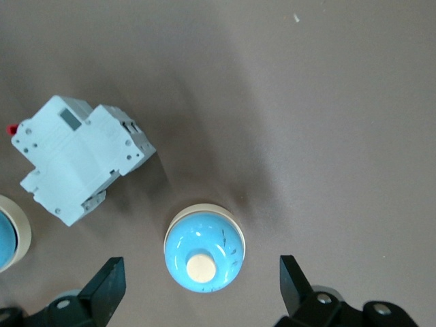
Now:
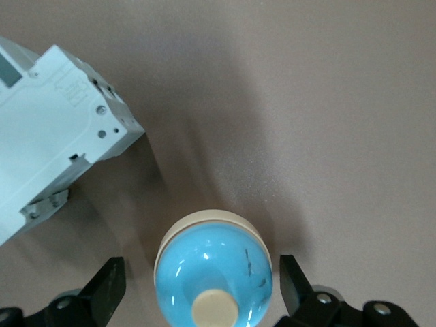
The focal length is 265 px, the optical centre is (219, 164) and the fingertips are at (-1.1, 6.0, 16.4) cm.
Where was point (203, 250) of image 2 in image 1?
[195, 230]
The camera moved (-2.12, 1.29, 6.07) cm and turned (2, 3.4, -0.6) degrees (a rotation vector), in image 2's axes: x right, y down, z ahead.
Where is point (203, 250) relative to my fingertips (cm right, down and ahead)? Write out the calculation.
In image 1: (195, 230)
Lens distortion: small
Without the rotation = (195, 230) rotated by (-2, -3.4, 0.6) degrees = (178, 240)
Disparity in x = 178 - 203 = -25 px
Pixels from centre = 178 - 219 = -41 px
Depth = (focal length * move right - pixels from centre * move ahead) / disparity = (265 * (-2.12) - (-41) * 6.07) / (-25) = (-561.8 - (-248.87)) / (-25) = -312.93 / (-25) = 12.5 cm
Right of the camera = (x - centre x) * depth / focal length = (203 - 219) * 12.5 / 265 = -0.8 cm
Down from the camera = (y - centre y) * depth / focal length = (250 - 164) * 12.5 / 265 = 4.1 cm
From the fingertips = (right, down, depth) - fingertips = (-0.8, 4.1, 12.5) - (-1.1, 6.0, 16.4) = (0.3, -1.9, -3.9) cm
Between the fingers? no
